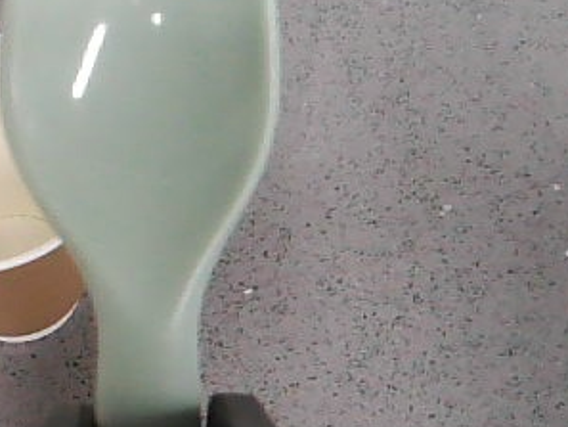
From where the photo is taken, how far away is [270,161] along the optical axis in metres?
0.45

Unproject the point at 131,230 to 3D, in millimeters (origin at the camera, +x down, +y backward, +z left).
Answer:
(2, -126, 20)

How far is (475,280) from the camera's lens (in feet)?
1.46

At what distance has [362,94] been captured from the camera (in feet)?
1.56

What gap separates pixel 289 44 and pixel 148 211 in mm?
365

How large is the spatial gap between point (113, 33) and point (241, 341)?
28.6cm

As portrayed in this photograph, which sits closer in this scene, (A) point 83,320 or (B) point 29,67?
(B) point 29,67

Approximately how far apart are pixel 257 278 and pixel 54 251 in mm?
156

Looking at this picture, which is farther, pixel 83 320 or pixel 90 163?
pixel 83 320

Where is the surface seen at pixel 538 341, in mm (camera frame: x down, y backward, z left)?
(56, -435, -109)

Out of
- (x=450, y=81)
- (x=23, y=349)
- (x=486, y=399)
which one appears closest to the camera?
(x=23, y=349)

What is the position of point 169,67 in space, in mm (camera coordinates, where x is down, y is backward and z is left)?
(-22, -140, 17)

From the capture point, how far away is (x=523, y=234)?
0.46 metres

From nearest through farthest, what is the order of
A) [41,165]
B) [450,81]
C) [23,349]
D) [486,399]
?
[41,165] < [23,349] < [486,399] < [450,81]

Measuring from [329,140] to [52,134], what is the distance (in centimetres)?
33.7

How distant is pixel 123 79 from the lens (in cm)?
13.7

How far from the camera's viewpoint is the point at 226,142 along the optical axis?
136mm

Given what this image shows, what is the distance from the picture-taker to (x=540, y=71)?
498 millimetres

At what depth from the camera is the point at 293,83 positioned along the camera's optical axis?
474 millimetres

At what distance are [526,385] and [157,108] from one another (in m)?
0.33

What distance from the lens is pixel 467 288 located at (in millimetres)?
441

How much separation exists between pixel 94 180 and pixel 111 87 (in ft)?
0.05

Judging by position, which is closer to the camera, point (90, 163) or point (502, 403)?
point (90, 163)
